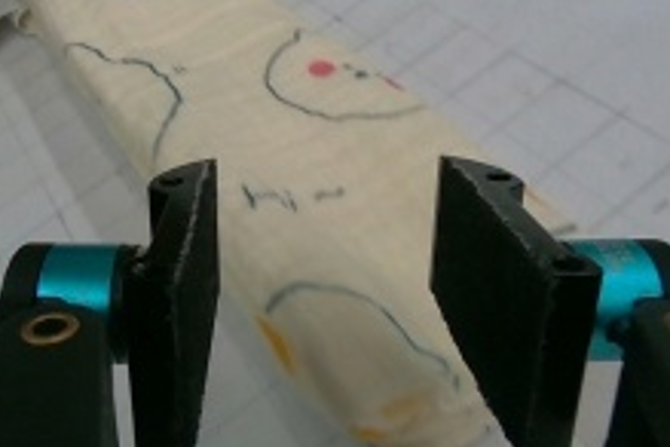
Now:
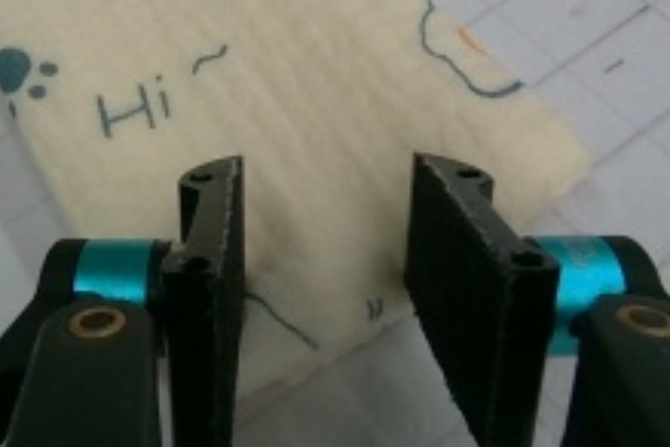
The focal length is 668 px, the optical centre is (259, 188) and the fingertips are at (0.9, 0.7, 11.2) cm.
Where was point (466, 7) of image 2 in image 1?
[531, 167]
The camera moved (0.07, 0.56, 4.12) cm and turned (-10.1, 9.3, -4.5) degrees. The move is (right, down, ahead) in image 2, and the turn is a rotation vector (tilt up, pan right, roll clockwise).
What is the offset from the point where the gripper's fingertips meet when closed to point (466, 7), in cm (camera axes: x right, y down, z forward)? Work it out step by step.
Same point in image 1: (531, 167)
Lens distortion: small
With the camera's turn undone = (531, 167) rotated by (10.1, -9.3, 4.5) degrees = (420, 68)
Disparity in y = 68 - 7 = 61 px
Pixels from centre = 68 - 188 = -120 px
Depth = (focal length · move down - pixels from centre · move ahead) / disparity = (668 · 0.56 - (-120) · 4.12) / 61 = (374.08 - (-494.4)) / 61 = 868.48 / 61 = 14.2 cm
Right of the camera = (x - centre x) · depth / focal length = (466 - 259) · 14.2 / 668 = 4.4 cm
Down from the camera = (y - centre y) · depth / focal length = (7 - 188) · 14.2 / 668 = -3.8 cm
From the fingertips = (right, down, depth) - fingertips = (4.4, -3.8, 14.2) - (0.9, 0.7, 11.2) = (3.5, -4.5, 3.0) cm
If I closed now, would that point be between the fingertips? no
